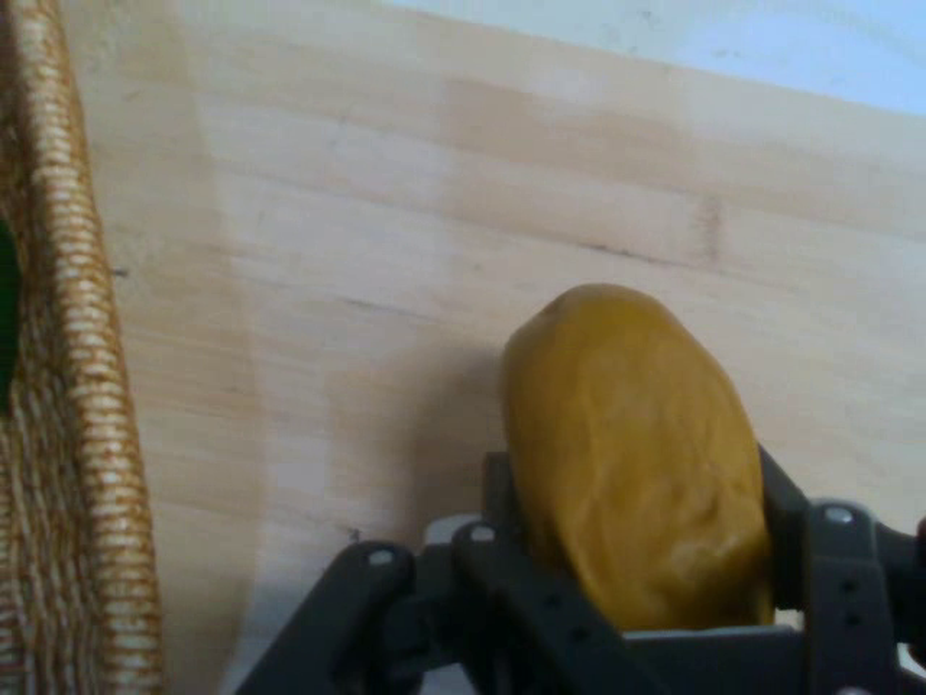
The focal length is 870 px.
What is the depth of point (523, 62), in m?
0.272
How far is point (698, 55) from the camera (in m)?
0.279
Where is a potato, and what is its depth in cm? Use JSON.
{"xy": [637, 448], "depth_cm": 15.1}
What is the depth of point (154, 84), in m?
0.258
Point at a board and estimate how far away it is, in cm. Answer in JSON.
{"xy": [362, 219], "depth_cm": 25.0}
